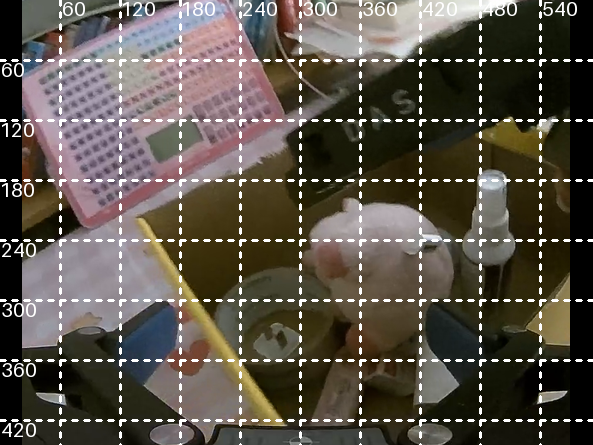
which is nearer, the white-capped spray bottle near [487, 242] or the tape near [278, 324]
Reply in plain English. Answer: Between the white-capped spray bottle near [487, 242] and the tape near [278, 324], the one more in the foreground is the white-capped spray bottle.
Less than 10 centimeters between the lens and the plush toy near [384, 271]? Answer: no
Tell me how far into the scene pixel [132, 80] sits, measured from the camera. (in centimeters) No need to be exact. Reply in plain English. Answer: Looking through the camera, pixel [132, 80] is about 52 centimeters away.
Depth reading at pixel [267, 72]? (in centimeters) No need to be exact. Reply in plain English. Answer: Pixel [267, 72] lies at roughly 67 centimeters from the camera.
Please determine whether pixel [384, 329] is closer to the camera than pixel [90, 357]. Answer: no
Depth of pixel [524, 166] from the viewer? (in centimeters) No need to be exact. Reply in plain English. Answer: From the lens, pixel [524, 166] is about 28 centimeters away.
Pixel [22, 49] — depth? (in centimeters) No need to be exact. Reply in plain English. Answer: The camera depth at pixel [22, 49] is 48 centimeters.
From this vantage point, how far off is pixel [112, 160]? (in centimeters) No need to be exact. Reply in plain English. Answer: Seen from the camera, pixel [112, 160] lies at a depth of 52 centimeters.
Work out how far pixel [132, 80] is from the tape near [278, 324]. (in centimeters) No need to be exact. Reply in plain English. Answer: The distance separating pixel [132, 80] and the tape near [278, 324] is roughly 40 centimeters.
